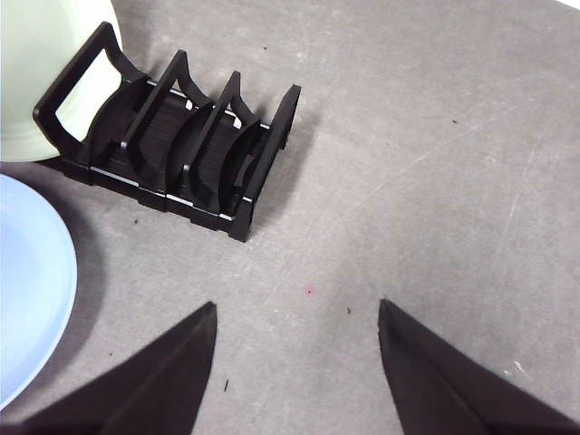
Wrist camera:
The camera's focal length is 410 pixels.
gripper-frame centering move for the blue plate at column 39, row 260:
19.4 centimeters left, 7.1 centimeters down
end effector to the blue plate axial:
17.2 centimeters
